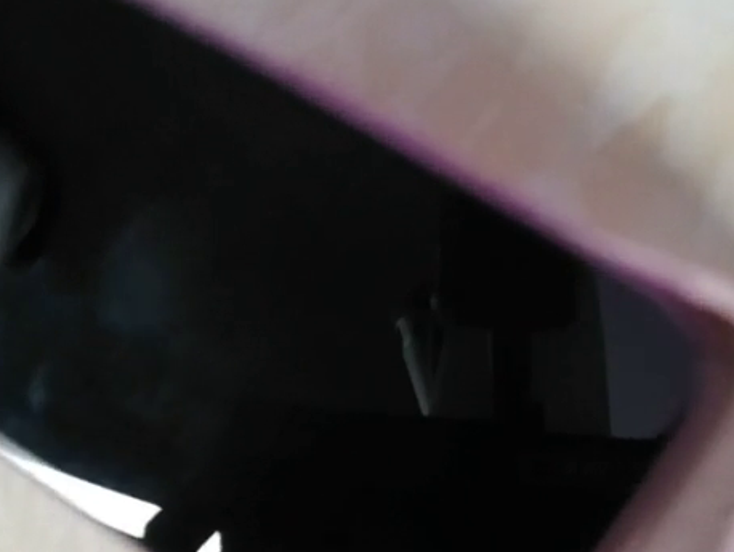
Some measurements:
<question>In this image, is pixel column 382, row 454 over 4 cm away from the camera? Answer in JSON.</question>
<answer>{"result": true}</answer>
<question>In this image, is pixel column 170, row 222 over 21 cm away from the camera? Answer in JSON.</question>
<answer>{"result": false}</answer>
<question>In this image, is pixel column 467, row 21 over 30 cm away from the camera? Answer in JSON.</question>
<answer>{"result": false}</answer>
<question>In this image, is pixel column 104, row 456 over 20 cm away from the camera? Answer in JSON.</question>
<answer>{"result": false}</answer>
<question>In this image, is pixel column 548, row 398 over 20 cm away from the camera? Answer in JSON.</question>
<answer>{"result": false}</answer>
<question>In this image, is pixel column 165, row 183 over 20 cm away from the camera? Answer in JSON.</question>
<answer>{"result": false}</answer>
